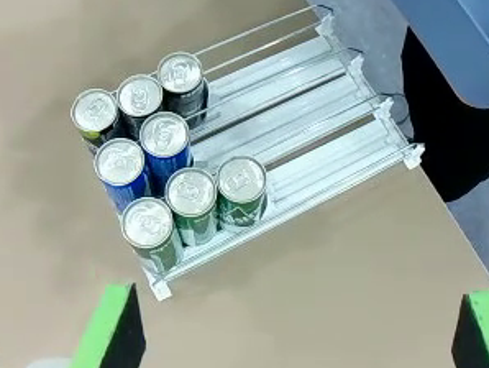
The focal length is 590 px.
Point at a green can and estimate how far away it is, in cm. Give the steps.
Location: (243, 176)
Endpoints: (219, 193), (266, 193)
Apparent span = 266 − 219 = 47 px
Actual span ≈ 4.8 cm
Distance from the camera = focal length × actual span / apparent span = 590 × 4.8 / 47 = 60.3 cm
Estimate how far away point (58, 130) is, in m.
0.743
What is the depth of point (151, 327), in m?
0.655
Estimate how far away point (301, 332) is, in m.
0.670
